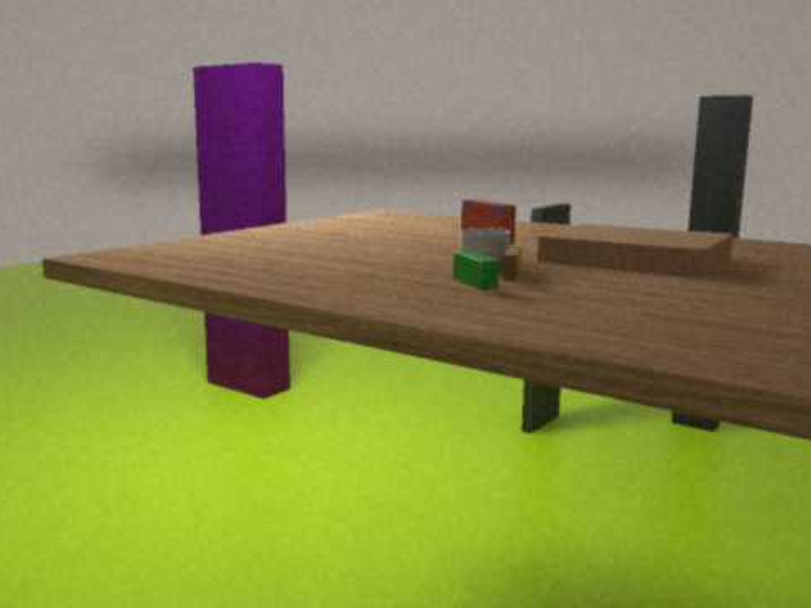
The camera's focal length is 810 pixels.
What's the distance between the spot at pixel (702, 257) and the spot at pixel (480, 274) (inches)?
About 11.4 inches
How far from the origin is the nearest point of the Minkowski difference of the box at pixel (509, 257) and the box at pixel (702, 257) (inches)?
About 2.7 inches
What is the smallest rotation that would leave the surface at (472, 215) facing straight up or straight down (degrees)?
About 90 deg
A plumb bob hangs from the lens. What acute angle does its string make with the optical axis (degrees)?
About 77 deg
